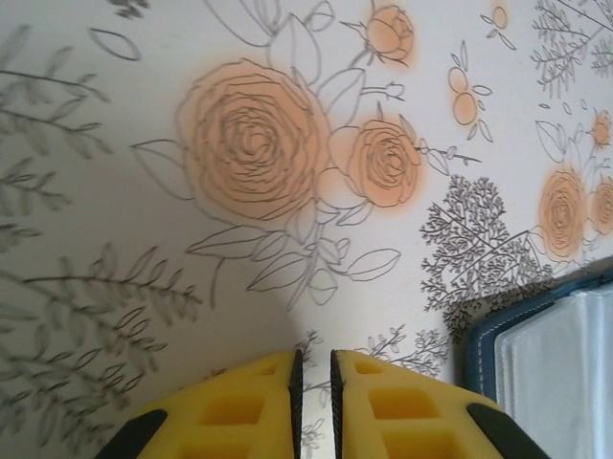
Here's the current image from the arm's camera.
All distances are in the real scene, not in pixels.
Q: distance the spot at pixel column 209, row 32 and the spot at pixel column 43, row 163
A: 4.6cm
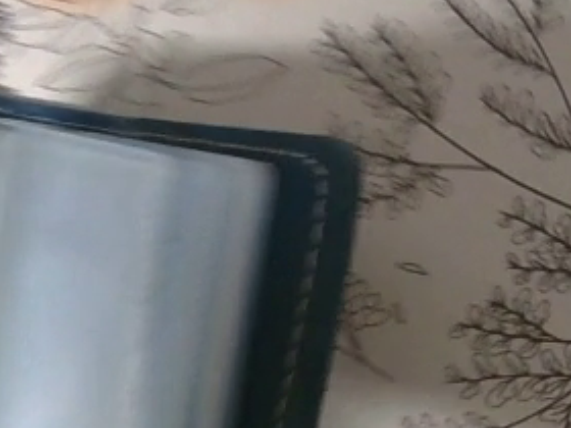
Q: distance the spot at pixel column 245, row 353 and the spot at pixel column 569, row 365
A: 5.3cm
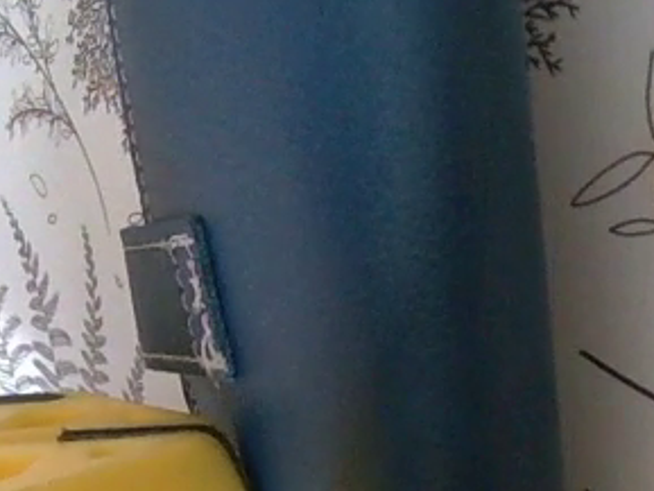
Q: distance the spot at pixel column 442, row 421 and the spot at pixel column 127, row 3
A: 7.7cm
